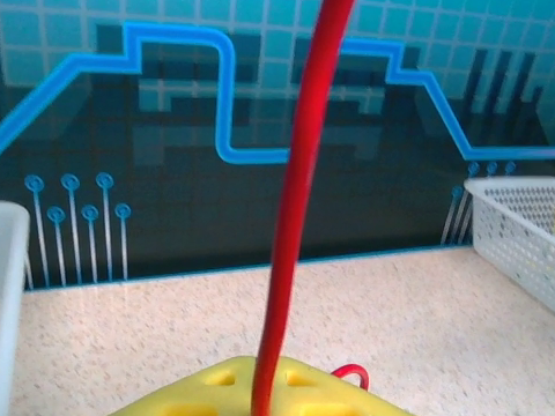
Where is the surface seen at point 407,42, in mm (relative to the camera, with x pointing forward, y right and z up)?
(569, 161, 206)

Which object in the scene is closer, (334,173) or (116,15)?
(116,15)

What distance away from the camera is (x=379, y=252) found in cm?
69.1

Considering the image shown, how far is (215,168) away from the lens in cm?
54.7

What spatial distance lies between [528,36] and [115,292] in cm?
64.1

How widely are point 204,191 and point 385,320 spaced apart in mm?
268

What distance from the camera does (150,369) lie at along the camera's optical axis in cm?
42.3

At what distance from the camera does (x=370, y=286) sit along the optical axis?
598mm

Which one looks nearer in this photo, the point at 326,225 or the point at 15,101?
the point at 15,101

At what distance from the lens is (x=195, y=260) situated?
0.59 metres

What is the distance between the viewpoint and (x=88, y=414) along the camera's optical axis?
369 millimetres

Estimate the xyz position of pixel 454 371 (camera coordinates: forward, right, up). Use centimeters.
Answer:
(47.3, 18.5, -17.1)

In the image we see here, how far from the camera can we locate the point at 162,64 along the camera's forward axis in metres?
0.47

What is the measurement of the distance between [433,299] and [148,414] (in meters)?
0.57

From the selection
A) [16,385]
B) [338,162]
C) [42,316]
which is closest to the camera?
[16,385]

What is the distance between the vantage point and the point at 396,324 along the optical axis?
53.4cm

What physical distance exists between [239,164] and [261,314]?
0.18m
